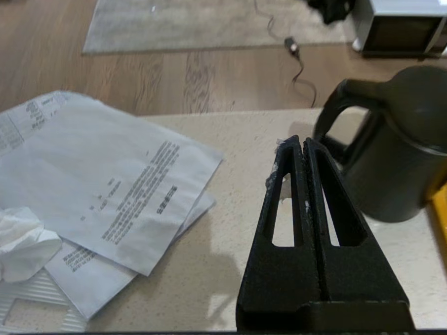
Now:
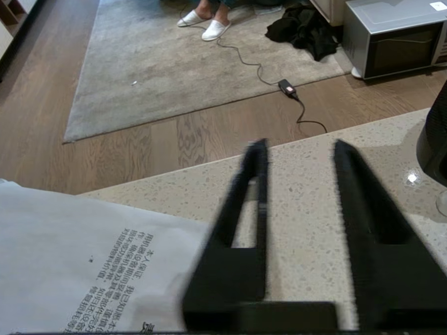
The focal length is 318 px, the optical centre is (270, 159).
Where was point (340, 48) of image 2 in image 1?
[349, 16]
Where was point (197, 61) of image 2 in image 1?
[215, 0]
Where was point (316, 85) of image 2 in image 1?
[319, 49]
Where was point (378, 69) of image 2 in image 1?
[376, 47]
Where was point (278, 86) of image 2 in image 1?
[284, 41]
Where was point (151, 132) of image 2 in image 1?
[163, 61]
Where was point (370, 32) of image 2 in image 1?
[375, 13]
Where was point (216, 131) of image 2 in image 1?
[221, 72]
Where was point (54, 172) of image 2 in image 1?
[73, 80]
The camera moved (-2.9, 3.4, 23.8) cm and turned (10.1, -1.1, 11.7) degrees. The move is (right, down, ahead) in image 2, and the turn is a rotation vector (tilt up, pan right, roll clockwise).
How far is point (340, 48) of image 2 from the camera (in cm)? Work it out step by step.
Match in image 1: (349, 16)
Lens distortion: small
Corrected for the turn = (349, 16) rotated by (-10.1, 1.1, -11.7) degrees = (327, 66)
Parallax in y = 66 - 48 = 18 px
Pixels from centre = 66 - 159 = -93 px
Depth = (focal length * move down - pixels from centre * move ahead) / parallax = (318 * 3.4 - (-93) * 23.8) / 18 = (1081.2 - (-2213.4)) / 18 = 3294.6 / 18 = 183.0 cm
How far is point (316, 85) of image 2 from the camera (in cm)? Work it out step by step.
Match in image 1: (319, 49)
Lens distortion: small
Corrected for the turn = (319, 49) rotated by (-10.1, 1.1, -11.7) degrees = (306, 100)
Parallax in y = 100 - 85 = 15 px
Pixels from centre = 100 - 159 = -59 px
Depth = (focal length * move down - pixels from centre * move ahead) / parallax = (318 * 3.4 - (-59) * 23.8) / 15 = (1081.2 - (-1404.2)) / 15 = 2485.4 / 15 = 165.7 cm
